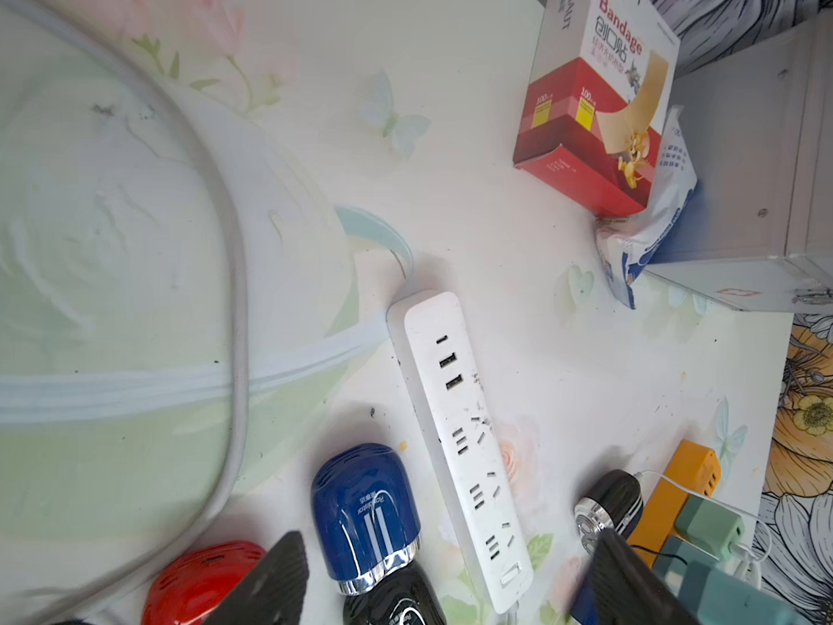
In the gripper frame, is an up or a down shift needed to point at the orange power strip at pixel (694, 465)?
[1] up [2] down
2
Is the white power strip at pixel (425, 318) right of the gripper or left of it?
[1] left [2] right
1
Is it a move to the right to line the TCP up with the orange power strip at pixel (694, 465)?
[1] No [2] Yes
2
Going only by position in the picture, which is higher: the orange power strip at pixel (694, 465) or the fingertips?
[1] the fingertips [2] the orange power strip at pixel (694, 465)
2
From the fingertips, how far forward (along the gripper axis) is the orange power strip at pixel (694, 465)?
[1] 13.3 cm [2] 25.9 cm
2
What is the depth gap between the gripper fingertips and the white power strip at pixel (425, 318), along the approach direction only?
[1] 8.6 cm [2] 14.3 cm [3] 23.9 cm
2
